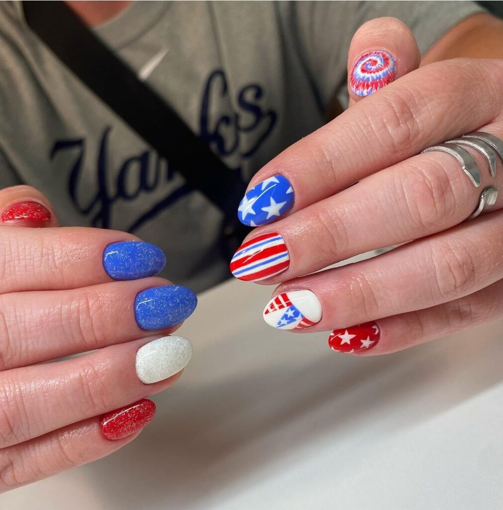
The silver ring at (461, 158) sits 15 centimeters from the camera.
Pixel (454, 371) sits 18 centimeters from the camera.
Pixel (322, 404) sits 19 centimeters from the camera.
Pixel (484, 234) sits 16 centimeters from the camera.
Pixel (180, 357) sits 16 centimeters from the camera.
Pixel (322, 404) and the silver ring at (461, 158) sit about 8 centimeters from each other.
